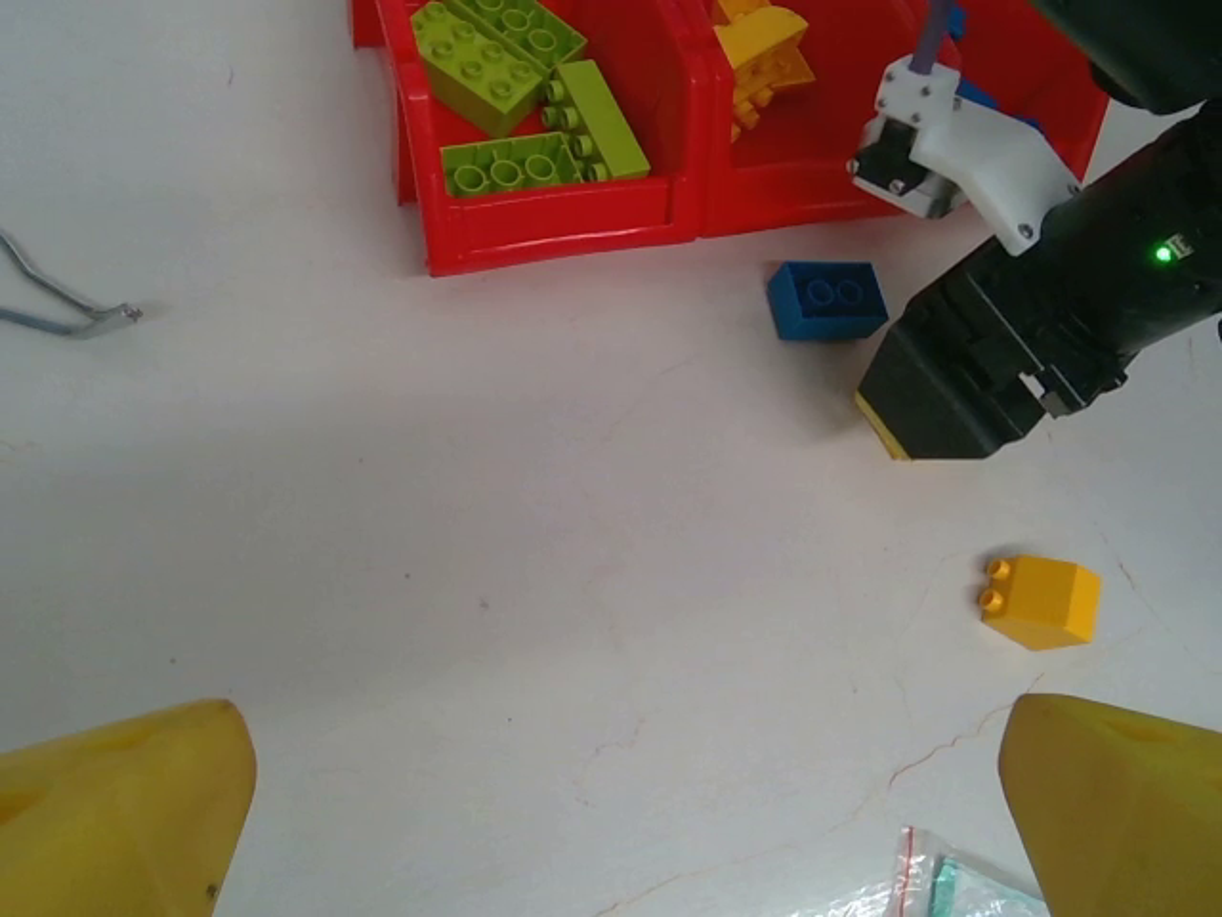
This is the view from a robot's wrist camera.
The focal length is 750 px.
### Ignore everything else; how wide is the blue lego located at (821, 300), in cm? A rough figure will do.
About 4 cm.

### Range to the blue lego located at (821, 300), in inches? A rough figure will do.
About 14 in.

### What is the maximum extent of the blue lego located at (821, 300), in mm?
About 54 mm.

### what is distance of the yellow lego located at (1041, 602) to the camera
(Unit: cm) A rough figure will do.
About 32 cm.

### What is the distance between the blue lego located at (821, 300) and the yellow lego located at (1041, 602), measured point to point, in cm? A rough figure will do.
About 16 cm.

